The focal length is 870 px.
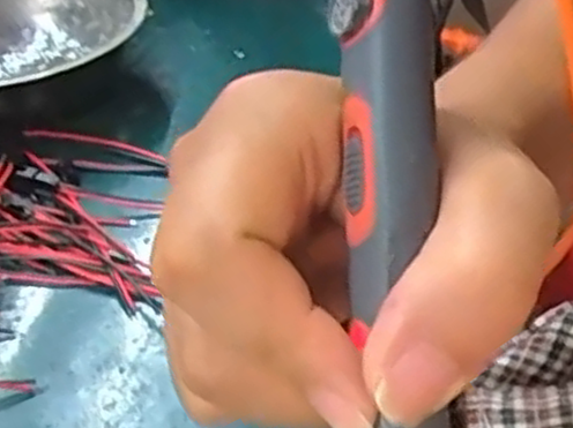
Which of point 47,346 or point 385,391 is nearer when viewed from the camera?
point 385,391

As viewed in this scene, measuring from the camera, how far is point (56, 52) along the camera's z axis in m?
0.47

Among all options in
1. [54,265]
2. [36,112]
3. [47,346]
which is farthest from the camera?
[36,112]

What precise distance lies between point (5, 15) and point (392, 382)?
1.301ft

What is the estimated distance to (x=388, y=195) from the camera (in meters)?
0.17

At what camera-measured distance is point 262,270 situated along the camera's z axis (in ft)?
0.50

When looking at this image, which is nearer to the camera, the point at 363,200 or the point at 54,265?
the point at 363,200

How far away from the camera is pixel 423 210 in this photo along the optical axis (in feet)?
0.55

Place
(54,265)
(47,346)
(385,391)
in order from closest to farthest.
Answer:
(385,391) → (47,346) → (54,265)

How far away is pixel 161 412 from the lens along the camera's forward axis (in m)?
0.28

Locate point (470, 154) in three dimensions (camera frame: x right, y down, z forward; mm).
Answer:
(37, -12, 178)

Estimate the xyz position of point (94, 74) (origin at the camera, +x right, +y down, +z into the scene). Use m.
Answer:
(-0.090, -0.066, 0.405)

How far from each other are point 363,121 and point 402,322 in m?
0.04

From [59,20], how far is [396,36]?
1.147 ft

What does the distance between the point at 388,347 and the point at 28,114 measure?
0.30 m

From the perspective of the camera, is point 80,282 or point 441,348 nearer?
point 441,348

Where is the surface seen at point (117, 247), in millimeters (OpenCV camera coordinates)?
(-68, 13, 347)

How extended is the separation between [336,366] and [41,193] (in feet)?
0.80

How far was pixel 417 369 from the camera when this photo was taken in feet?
0.49

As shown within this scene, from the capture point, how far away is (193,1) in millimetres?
537

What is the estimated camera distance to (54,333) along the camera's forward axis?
31.4 cm

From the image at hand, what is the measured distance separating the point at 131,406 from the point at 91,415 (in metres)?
0.01

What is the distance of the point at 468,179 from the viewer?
0.560 feet
